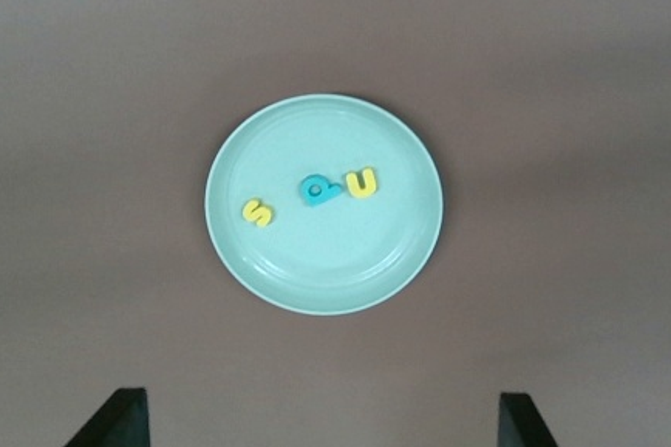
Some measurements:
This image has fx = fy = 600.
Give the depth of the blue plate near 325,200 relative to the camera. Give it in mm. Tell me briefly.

Approximately 512mm.

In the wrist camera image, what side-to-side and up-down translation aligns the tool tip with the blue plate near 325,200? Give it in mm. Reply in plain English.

Needs 23mm left and 9mm up to point at the blue plate near 325,200.

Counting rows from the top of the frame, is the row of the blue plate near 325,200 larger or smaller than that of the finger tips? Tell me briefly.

The row number is smaller for the blue plate near 325,200.

